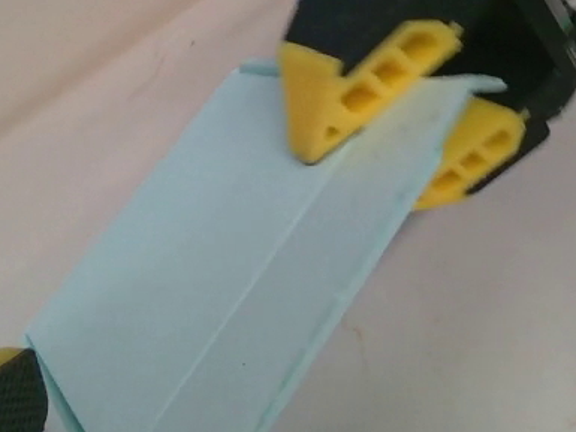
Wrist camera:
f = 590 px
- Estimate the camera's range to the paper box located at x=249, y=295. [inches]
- 7.0 inches from the camera.
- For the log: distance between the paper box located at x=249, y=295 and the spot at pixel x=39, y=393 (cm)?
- About 8.3 centimetres.
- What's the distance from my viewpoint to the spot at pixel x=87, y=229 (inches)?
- Looks like 15.4 inches.
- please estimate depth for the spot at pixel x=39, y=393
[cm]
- Close to 10.0 centimetres.
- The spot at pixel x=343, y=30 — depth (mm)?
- Around 177 millimetres.
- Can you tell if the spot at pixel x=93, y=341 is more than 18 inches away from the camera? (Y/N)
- N
